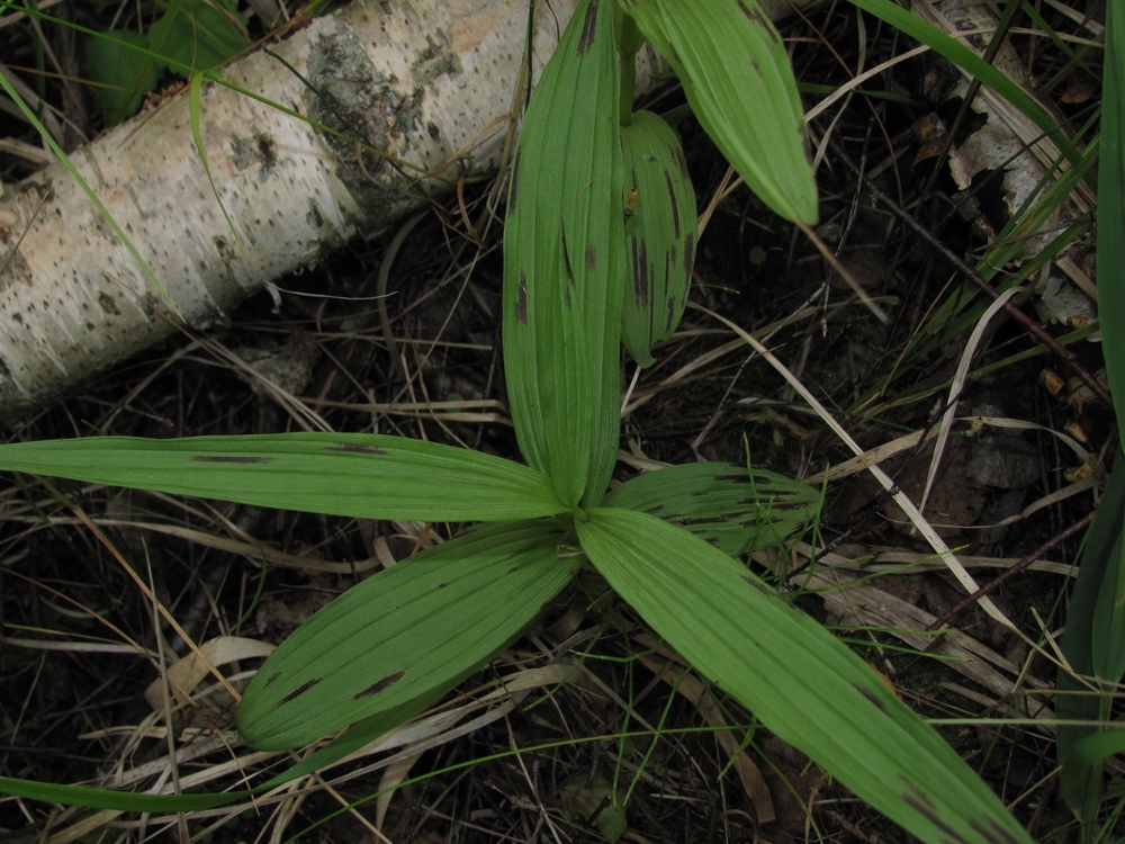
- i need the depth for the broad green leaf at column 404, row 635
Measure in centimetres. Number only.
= 23.9
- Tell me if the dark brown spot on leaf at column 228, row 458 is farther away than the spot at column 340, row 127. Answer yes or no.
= No
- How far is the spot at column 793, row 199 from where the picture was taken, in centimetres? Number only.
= 18.4
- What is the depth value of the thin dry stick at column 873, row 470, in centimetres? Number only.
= 28.2
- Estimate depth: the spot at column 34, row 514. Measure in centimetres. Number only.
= 34.5
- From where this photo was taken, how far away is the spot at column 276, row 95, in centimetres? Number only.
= 30.8
